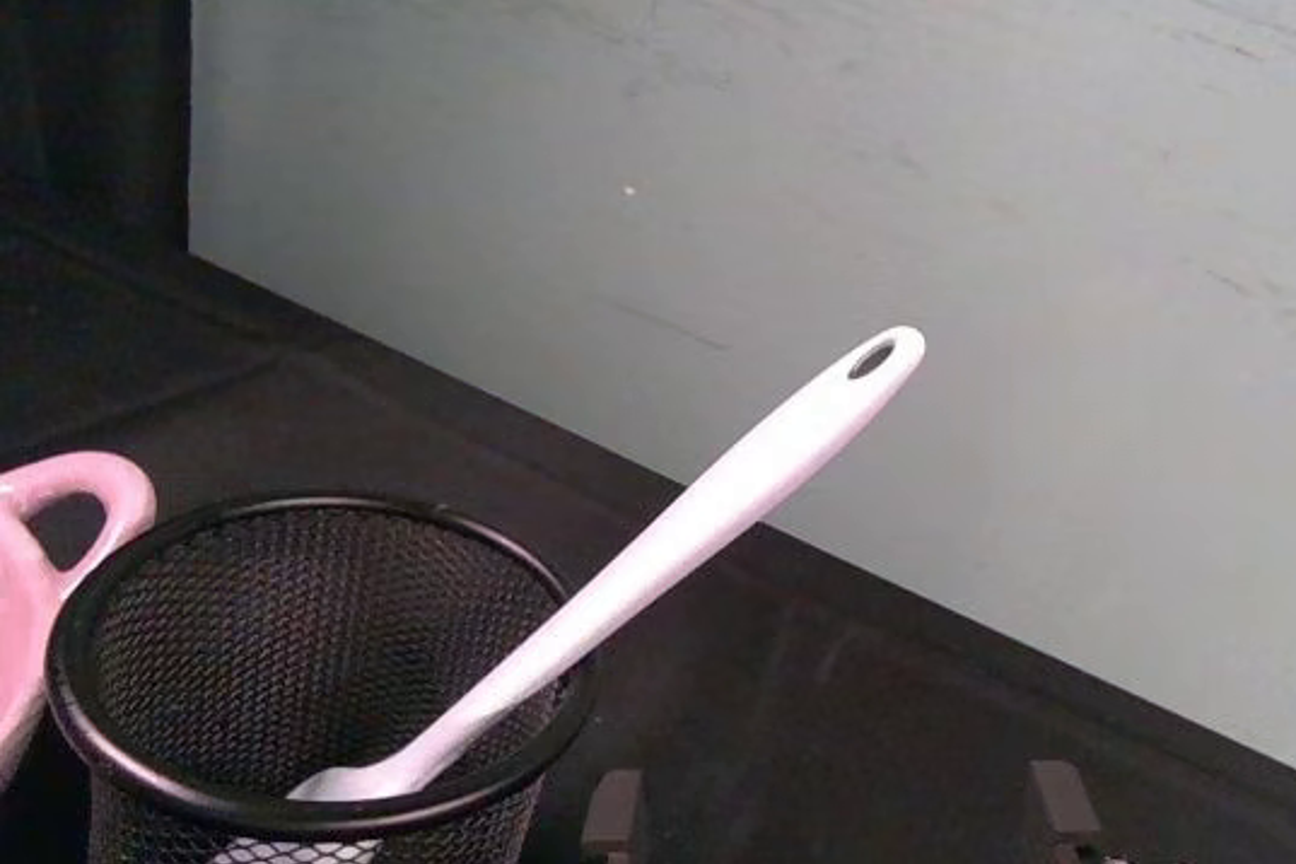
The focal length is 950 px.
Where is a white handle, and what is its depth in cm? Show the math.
Pixel: (812, 425)
Edge pixels: (406, 774), (919, 334)
Size in pixels = √((919 − 406)² + (774 − 334)²) = 676 px
Physical size ≈ 12.7 cm
Distance = focal length × physical size ÷ size in pixels = 950 × 12.7 ÷ 676 = 17.8 cm
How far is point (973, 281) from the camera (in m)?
0.67
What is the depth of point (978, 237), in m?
0.66
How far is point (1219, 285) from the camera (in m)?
0.62
